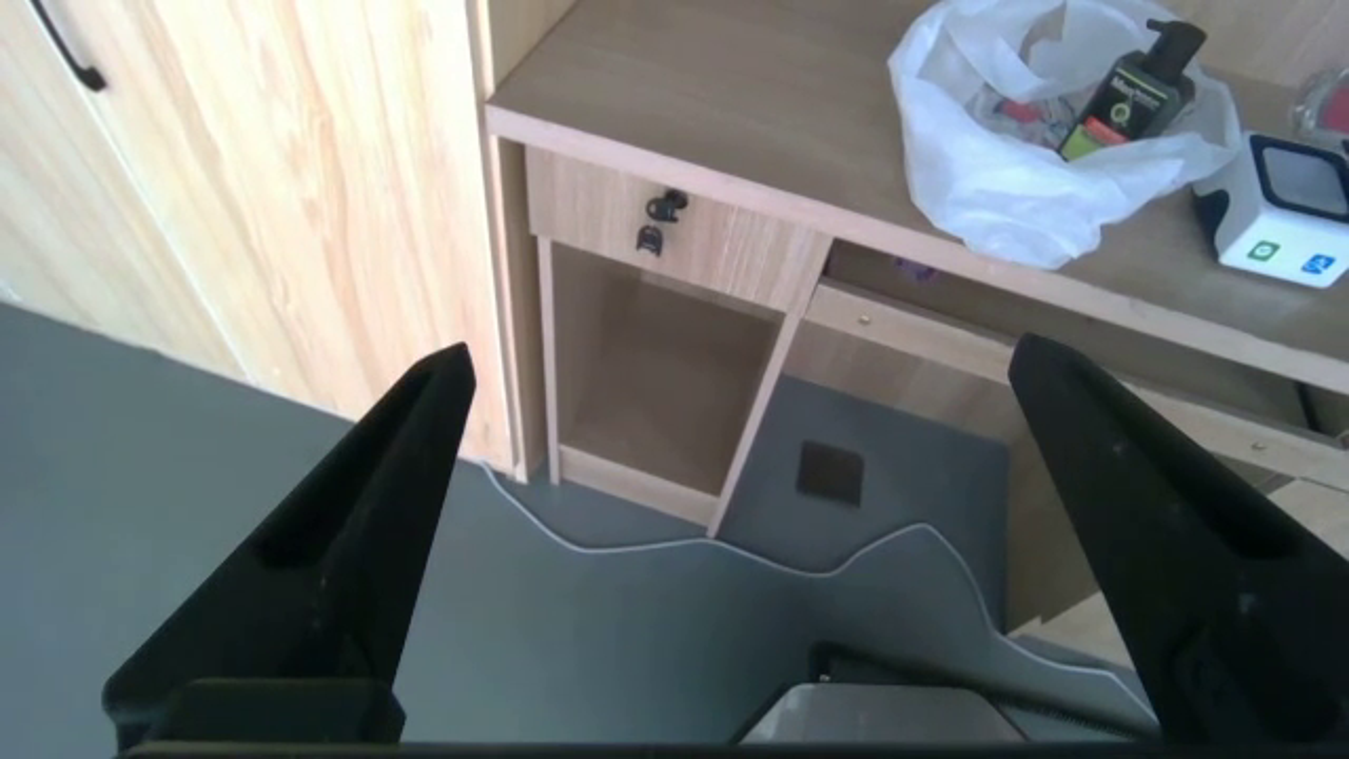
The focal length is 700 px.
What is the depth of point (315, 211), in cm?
77.1
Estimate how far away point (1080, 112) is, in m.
0.643
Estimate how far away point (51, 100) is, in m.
0.755
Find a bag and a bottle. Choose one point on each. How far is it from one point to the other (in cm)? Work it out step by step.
Bag: at (1019, 201), depth ≈ 54.5 cm
Bottle: at (1145, 91), depth ≈ 59.7 cm
Offset across the image ≈ 17.3 cm
Depth offset = 59.7 - 54.5 = 5.2 cm
Straight-line distance = √(offset across the image² + depth offset²) = √(17.3² + 5.2²) = 18.1 cm
